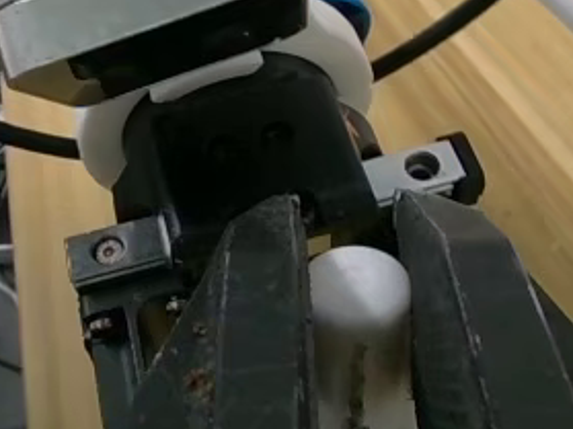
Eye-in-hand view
How far away does the spot at <233, 255> sit from the point where this was shot in millimetres? A rough figure will do. Leave out the unit.
Answer:
81
Distance of the spot at <543, 259> from the lens in millimetres? A rough figure will do. Leave out the unit.
Answer:
344
How far is the spot at <228, 105> from where the picture was taken in millimetres? A rough figure will do. Leave out the unit.
Answer:
141
Distance of the spot at <543, 259> relative to the spot at <99, 259> in millimetres? A rough figure will do. Leave out the unit.
Answer:
250
What's the range from the camera to the spot at <559, 21> in millimetres? A rough figure will do. Leave out the unit.
Answer:
440
Which one is less deep in the scene, the spot at <356, 68> or the spot at <171, 193>?
Answer:
spot at <171, 193>
The spot at <99, 259> is less than 79 mm from camera, true?
Answer:
no
Q: distance between the spot at <559, 21> and the spot at <228, 105> in millimetres? A rough figure will do. Leave out the unit.
Answer:
353
